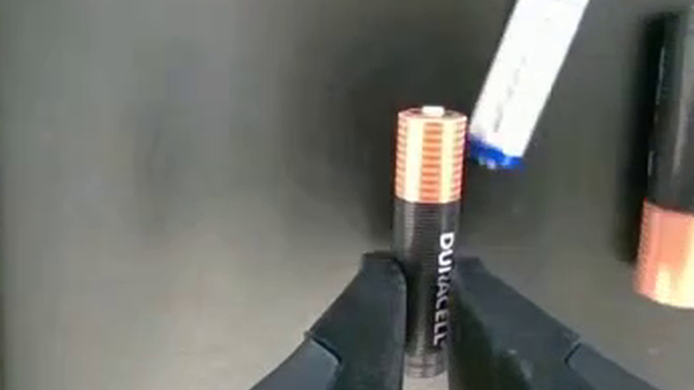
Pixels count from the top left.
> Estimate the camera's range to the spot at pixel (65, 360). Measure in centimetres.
13.8
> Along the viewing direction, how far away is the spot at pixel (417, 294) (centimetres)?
10.4
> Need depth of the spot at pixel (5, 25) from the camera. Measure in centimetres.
11.8
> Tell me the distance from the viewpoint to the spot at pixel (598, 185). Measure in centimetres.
12.3
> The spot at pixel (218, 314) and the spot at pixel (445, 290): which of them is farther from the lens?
spot at pixel (218, 314)
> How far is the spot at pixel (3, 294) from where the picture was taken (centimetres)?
13.4
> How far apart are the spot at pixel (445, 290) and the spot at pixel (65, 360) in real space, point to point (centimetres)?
8.5
